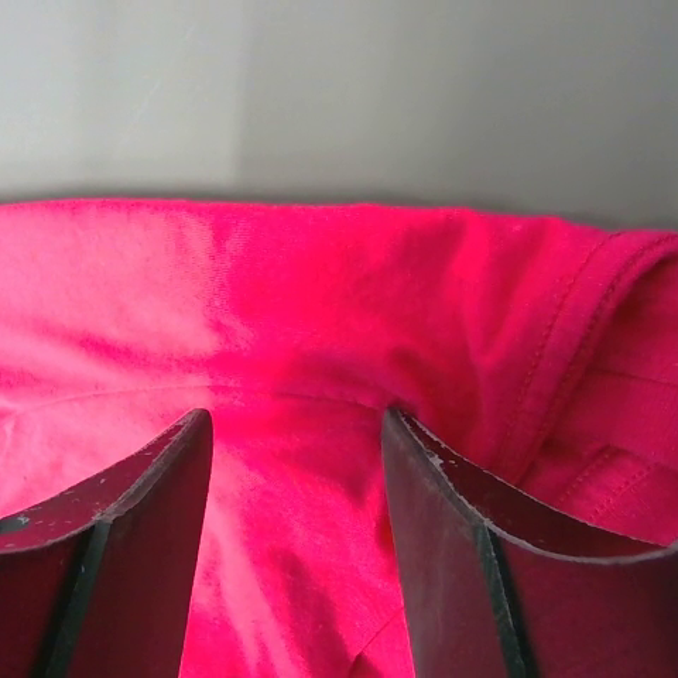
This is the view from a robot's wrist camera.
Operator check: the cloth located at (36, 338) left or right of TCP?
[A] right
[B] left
[B]
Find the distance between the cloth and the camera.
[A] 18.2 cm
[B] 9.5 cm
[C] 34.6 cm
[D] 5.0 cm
[A]
